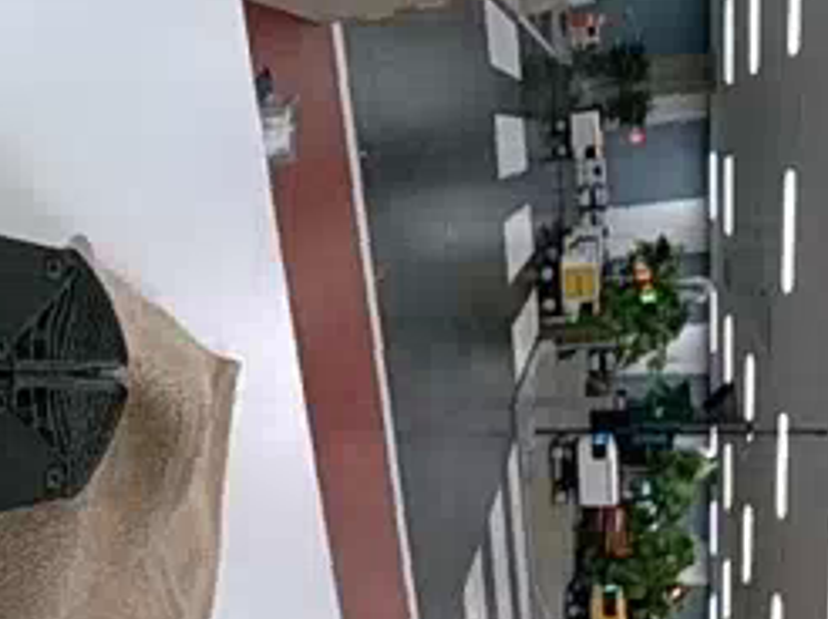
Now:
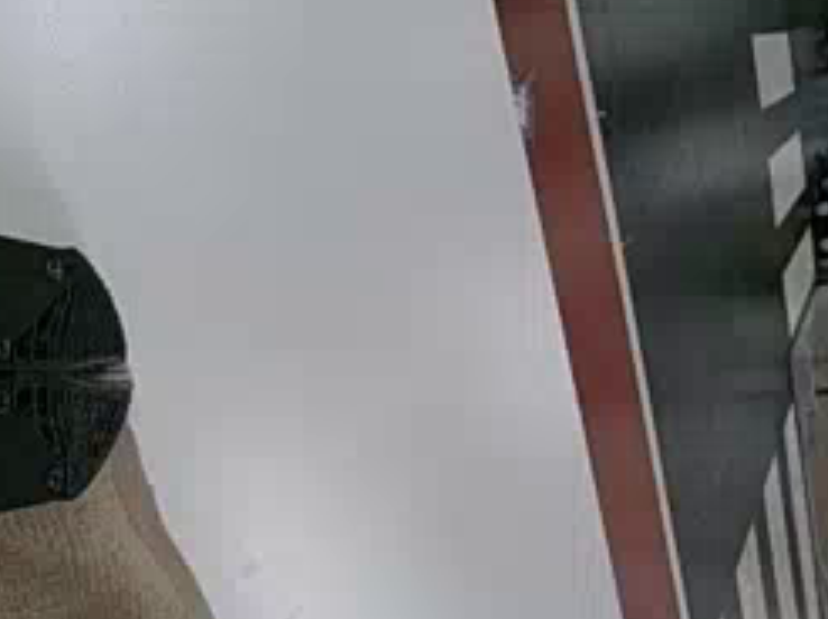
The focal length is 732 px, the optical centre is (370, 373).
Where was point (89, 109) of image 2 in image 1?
out of view
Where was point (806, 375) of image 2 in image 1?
[527, 416]
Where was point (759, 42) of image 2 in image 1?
[500, 121]
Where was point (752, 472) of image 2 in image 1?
[480, 501]
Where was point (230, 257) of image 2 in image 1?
out of view
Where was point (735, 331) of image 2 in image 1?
[470, 371]
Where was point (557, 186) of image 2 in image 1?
[316, 215]
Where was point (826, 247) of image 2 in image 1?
[547, 306]
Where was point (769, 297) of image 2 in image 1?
[500, 346]
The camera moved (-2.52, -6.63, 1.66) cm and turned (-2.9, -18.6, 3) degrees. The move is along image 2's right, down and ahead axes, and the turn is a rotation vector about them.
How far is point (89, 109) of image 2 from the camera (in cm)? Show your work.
Match in image 1: out of view, so can't triangulate
Depth by eye ~ 22.3 cm
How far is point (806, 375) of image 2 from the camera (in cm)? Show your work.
Match in image 1: (527, 416)
Lens distortion: small
Without the rotation = (527, 416) rotated by (2.9, 18.6, -3) degrees = (806, 366)
Shift in y = 366 - 375 = -9 px, too small to triangulate
Depth by eye ~ 597.8 cm
